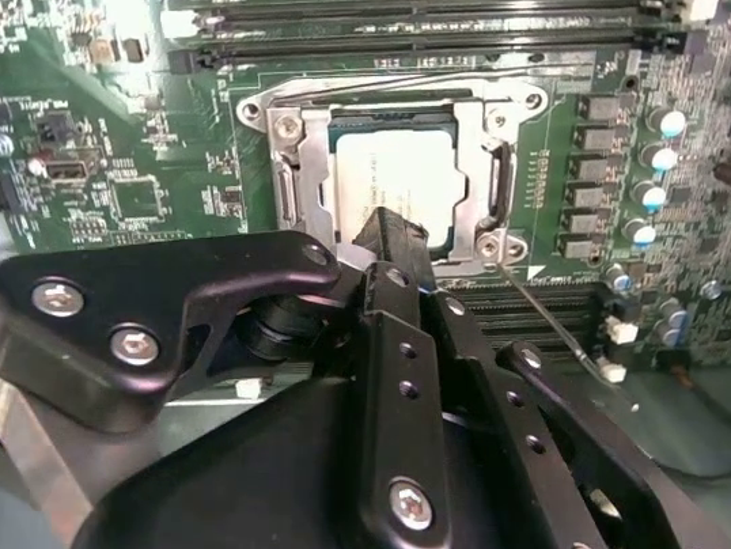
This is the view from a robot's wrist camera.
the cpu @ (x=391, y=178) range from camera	18.6 centimeters.
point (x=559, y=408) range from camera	10.7 centimeters.
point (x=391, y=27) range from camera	16.8 centimeters.
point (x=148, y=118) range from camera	18.1 centimeters.
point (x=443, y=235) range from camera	19.9 centimeters.
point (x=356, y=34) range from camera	16.8 centimeters.
